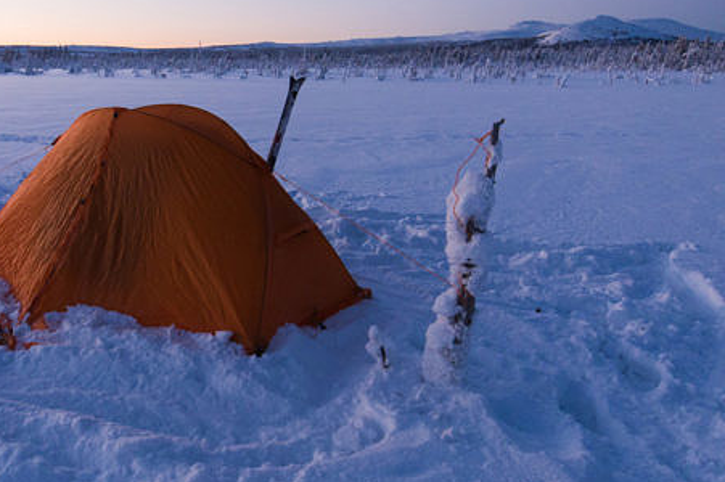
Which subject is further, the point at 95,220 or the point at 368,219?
the point at 368,219

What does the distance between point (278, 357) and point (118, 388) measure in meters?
1.14

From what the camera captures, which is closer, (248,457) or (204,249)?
(248,457)

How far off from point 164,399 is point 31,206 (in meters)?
2.44

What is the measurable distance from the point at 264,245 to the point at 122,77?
46480mm

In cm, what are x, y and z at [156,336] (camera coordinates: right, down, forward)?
(-160, 73, 396)

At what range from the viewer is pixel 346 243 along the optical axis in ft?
21.2

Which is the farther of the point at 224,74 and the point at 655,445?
the point at 224,74

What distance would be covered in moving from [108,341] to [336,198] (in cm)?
472

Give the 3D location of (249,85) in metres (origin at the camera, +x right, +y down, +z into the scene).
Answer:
(-7.41, -10.06, 32.73)

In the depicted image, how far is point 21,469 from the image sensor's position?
2754 mm

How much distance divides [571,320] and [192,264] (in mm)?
3282

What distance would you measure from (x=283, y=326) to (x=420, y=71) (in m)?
56.8

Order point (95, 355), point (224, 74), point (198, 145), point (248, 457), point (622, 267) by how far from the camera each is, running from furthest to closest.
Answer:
point (224, 74) > point (622, 267) > point (198, 145) > point (95, 355) > point (248, 457)

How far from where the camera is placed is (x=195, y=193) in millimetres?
4265

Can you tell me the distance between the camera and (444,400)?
12.2 ft

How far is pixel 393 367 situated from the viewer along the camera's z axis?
160 inches

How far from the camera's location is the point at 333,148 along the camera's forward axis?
1221 cm

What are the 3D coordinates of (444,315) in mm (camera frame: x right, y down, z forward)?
(505, 475, 3694)

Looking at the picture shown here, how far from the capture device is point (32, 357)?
3627mm

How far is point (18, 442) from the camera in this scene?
292 cm

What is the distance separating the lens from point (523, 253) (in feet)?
21.2

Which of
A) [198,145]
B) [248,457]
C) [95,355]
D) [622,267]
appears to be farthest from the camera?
[622,267]
